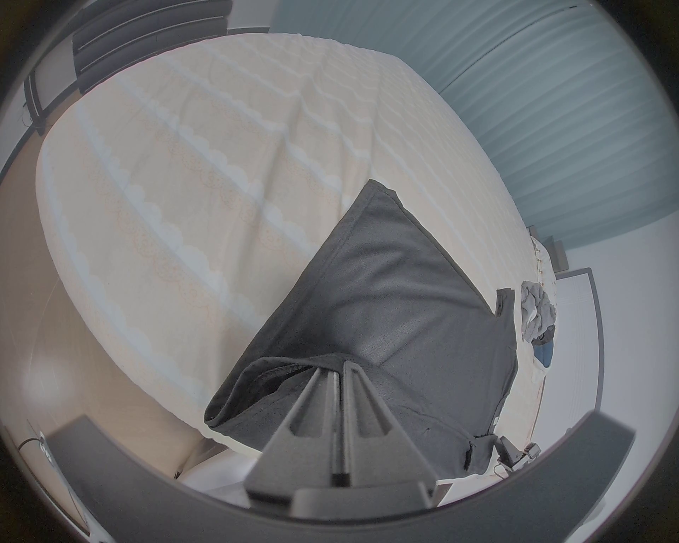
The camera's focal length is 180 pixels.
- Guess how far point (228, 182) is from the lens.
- 140 millimeters
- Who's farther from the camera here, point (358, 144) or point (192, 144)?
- point (358, 144)
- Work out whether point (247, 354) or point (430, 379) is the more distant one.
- point (430, 379)
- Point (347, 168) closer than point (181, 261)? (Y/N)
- N
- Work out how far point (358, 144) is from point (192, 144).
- 204 millimeters
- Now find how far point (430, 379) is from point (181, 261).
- 287 millimeters
